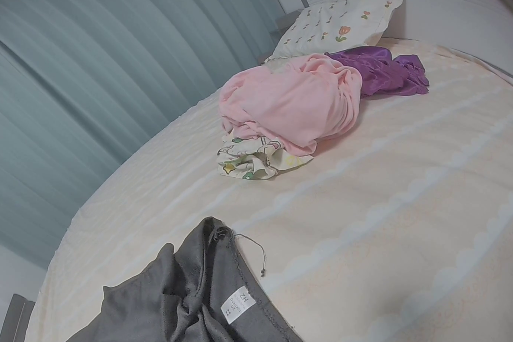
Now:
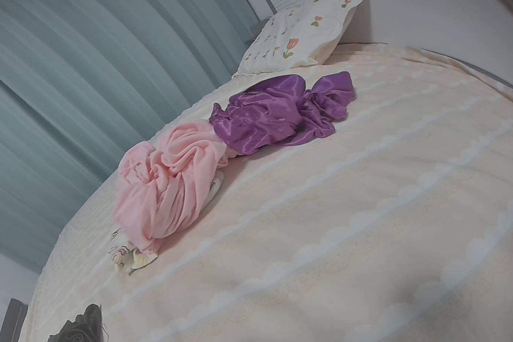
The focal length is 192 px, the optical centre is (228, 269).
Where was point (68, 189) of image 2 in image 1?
[82, 172]
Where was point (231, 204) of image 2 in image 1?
[379, 121]
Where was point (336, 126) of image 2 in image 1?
[427, 88]
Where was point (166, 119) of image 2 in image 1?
[191, 101]
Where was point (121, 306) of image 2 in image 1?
[275, 209]
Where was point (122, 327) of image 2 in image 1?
[297, 226]
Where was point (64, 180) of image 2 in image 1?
[78, 162]
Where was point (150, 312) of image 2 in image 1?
[348, 197]
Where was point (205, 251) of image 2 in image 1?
[384, 146]
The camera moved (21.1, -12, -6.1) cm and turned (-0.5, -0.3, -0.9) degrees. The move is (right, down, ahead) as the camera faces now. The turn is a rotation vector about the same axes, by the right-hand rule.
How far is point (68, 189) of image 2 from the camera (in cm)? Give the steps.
Same point in image 1: (82, 172)
Lens distortion: too large to triangulate
Depth by eye ≈ 126.9 cm
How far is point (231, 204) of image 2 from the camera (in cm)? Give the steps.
Same point in image 1: (379, 121)
Lens distortion: too large to triangulate
Depth by eye ≈ 23.8 cm
